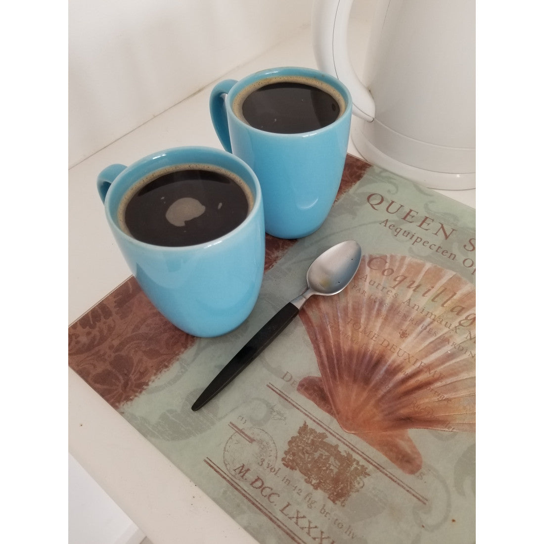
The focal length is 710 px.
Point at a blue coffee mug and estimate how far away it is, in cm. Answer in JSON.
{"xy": [196, 267], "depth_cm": 37.1}
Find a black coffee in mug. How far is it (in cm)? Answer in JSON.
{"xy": [185, 205], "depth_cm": 40.5}
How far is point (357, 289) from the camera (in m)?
0.457
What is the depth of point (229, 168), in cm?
41.4
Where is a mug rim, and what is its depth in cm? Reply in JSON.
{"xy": [161, 166], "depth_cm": 41.8}
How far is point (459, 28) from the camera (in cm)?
44.6
